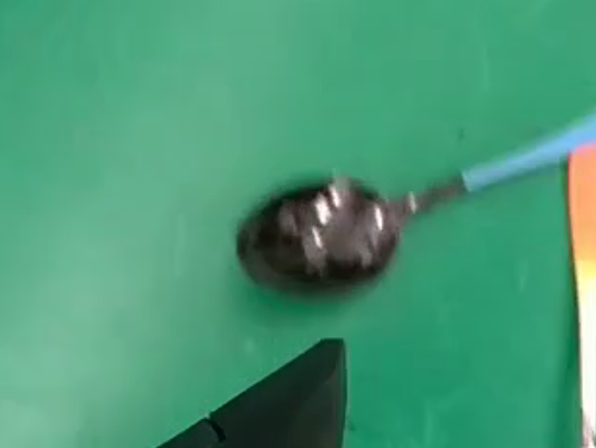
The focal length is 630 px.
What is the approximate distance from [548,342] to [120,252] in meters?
0.151

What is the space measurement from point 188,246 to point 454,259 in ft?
0.305

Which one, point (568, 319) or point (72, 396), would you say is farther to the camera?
point (568, 319)

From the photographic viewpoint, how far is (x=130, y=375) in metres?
0.199

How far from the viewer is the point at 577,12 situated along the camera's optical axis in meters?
0.268

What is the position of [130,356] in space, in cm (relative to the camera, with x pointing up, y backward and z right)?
(-4.1, -20.1, -5.0)

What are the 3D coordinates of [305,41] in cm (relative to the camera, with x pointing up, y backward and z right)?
(6.9, -24.4, 0.4)

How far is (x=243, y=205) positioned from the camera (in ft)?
0.725

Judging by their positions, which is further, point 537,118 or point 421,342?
point 537,118

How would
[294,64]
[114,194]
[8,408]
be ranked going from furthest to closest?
1. [294,64]
2. [114,194]
3. [8,408]

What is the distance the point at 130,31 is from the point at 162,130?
0.038 meters

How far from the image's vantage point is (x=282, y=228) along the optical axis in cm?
19.4

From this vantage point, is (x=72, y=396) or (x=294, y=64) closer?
(x=72, y=396)

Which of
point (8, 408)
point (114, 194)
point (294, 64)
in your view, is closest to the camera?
point (8, 408)

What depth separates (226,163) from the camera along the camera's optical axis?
22.5 cm

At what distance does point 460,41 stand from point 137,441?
19.0 centimetres

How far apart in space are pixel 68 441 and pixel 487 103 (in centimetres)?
18.9

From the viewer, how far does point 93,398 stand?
0.196 meters

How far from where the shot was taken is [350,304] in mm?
216

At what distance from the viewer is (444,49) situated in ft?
0.826

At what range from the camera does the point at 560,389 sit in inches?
8.38

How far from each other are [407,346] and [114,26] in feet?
0.493

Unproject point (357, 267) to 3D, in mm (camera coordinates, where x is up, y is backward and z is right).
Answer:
(-14, -195, 19)
